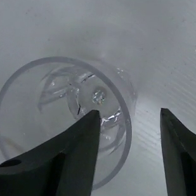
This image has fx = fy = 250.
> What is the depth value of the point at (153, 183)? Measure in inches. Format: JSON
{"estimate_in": 9.3}
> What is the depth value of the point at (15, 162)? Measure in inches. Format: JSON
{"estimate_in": 3.1}
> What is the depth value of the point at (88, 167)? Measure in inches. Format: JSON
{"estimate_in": 4.7}
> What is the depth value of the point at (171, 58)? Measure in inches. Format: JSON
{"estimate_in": 8.1}
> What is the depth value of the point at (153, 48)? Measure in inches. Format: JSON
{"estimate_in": 8.1}
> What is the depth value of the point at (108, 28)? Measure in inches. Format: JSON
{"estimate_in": 8.4}
